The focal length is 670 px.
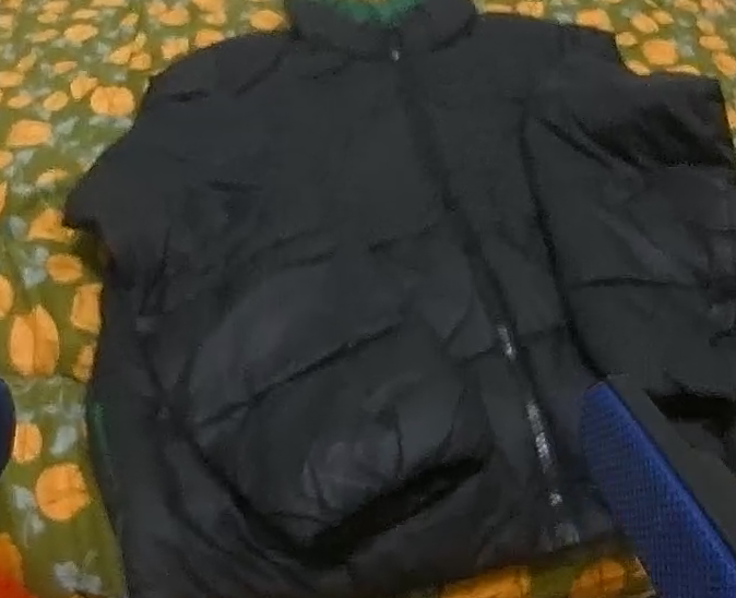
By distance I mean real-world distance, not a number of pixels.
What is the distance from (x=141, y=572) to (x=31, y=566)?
0.084 metres

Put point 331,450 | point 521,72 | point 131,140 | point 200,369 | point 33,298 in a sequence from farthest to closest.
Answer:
point 521,72
point 131,140
point 33,298
point 200,369
point 331,450

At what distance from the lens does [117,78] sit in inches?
25.10

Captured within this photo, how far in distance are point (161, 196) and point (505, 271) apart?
0.801 ft

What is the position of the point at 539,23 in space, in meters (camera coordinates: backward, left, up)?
(-0.681, -0.196, 0.295)

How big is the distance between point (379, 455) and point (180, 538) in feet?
0.347

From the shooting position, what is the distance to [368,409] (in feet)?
1.094

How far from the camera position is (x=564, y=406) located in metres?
0.360

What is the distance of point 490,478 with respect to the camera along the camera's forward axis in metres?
0.339

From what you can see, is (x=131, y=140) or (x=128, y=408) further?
(x=131, y=140)

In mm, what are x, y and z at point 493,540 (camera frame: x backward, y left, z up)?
(-330, -66, -126)

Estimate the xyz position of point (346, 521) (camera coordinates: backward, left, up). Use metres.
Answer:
(-0.302, 0.008, -0.103)

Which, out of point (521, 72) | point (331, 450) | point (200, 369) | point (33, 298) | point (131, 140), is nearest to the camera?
point (331, 450)

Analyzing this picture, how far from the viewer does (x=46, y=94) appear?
0.610 meters

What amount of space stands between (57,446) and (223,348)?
11.9 cm

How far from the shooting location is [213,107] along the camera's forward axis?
21.95 inches

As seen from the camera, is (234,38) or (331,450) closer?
(331,450)

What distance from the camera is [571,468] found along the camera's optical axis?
1.124ft

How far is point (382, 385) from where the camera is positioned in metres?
0.347

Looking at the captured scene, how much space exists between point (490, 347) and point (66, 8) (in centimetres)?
71.0

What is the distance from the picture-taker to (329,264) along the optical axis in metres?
0.417

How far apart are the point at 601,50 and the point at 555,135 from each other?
23.1 cm
